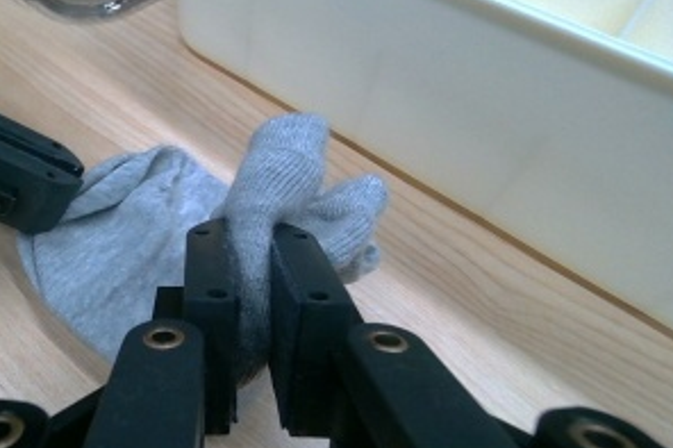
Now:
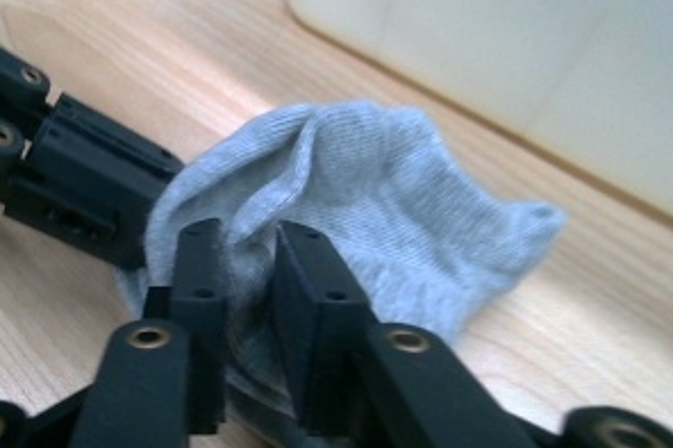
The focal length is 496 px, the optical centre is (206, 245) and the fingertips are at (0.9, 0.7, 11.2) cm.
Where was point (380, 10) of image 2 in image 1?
[245, 42]
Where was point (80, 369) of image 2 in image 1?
out of view
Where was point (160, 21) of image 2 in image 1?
[73, 48]
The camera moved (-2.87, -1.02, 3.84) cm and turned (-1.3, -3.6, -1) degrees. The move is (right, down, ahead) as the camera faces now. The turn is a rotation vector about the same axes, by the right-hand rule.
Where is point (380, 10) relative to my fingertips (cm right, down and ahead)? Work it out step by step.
In image 1: (245, 42)
Lens distortion: small
With the camera's turn undone = (245, 42) rotated by (1.3, 3.6, 1) degrees = (281, 28)
Shift in x = 281 - 380 = -99 px
Pixels from centre = 281 - 206 = 75 px
Depth = (focal length · move right - pixels from centre · move ahead) / shift = (496 · (-2.87) - 75 · 3.84) / (-99) = (-1423.52 - 288) / (-99) = -1711.52 / (-99) = 17.3 cm
Right of the camera = (x - centre x) · depth / focal length = (380 - 206) · 17.3 / 496 = 6.1 cm
Down from the camera = (y - centre y) · depth / focal length = (10 - 245) · 17.3 / 496 = -8.2 cm
From the fingertips = (right, down, depth) - fingertips = (6.1, -8.2, 17.3) - (0.9, 0.7, 11.2) = (5.2, -8.9, 6.1) cm
Between the fingers? no
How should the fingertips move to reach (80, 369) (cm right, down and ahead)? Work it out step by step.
In image 1: out of view, so can't triangulate
Depth ≈ 12.5 cm
Right of the camera = (x - centre x) · depth / focal length = (80 - 206) · 12.5 / 496 = -3.2 cm
Down from the camera = (y - centre y) · depth / focal length = (369 - 245) · 12.5 / 496 = 3.1 cm
From the fingertips = (right, down, depth) - fingertips = (-3.2, 3.1, 12.5) - (0.9, 0.7, 11.2) = (-4.1, 2.4, 1.3) cm
Between the fingers? no
